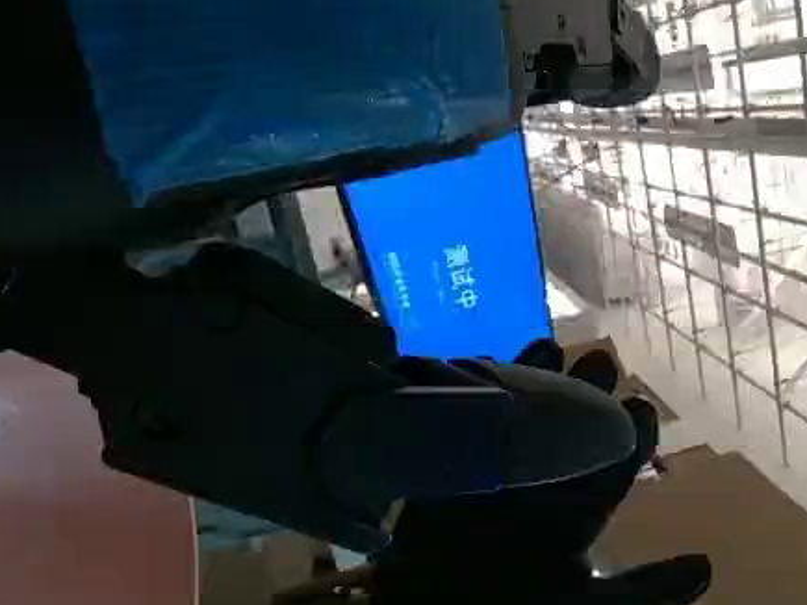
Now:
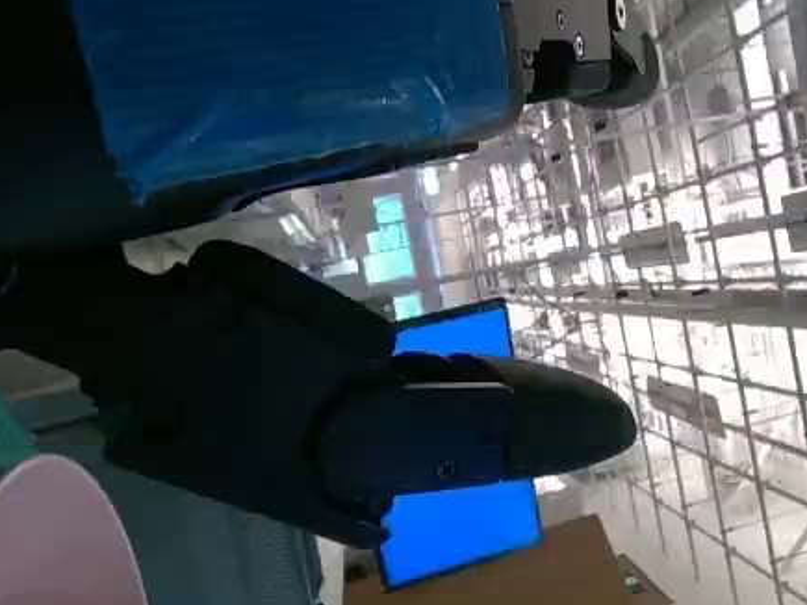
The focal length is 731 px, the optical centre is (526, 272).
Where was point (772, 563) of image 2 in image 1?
[776, 384]
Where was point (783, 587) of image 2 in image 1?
[785, 406]
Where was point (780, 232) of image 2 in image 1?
out of view
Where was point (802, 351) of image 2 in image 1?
out of view
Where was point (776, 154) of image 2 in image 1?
out of view
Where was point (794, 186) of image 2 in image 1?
out of view
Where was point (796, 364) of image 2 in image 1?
out of view
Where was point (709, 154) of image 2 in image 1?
out of view
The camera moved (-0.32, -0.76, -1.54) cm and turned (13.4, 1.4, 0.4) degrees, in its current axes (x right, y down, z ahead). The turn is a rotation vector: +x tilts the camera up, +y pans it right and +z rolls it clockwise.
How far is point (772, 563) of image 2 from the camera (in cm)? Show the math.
Same point in image 1: (776, 384)
Lens distortion: small
Corrected for the turn = (776, 384) rotated by (-13.4, -1.4, -0.4) degrees = (773, 565)
Disparity in y = 565 - 563 = 2 px, too small to triangulate
Estimated depth ≈ 375.0 cm
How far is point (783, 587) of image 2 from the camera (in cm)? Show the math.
Same point in image 1: (785, 406)
Lens distortion: small
Corrected for the turn = (785, 406) rotated by (-13.4, -1.4, -0.4) degrees = (785, 590)
Disparity in y = 590 - 587 = 3 px, too small to triangulate
Estimated depth ≈ 365.6 cm
